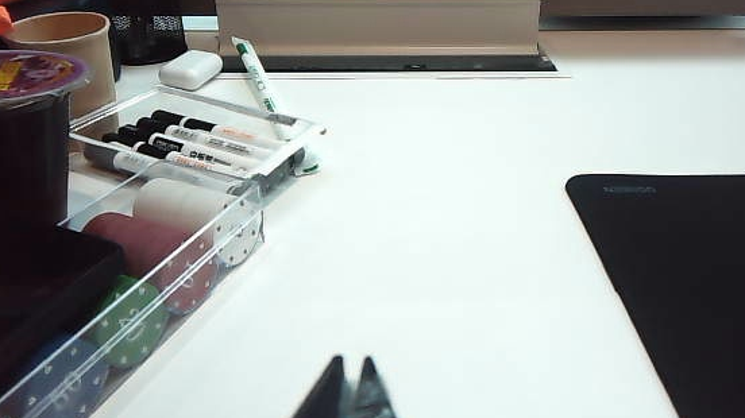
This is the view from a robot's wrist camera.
Estimate how much forward motion is left before the fingertips come level with the cup at column 88, row 39.

354 millimetres

left or right to line up w/ the cup at column 88, row 39?

Left

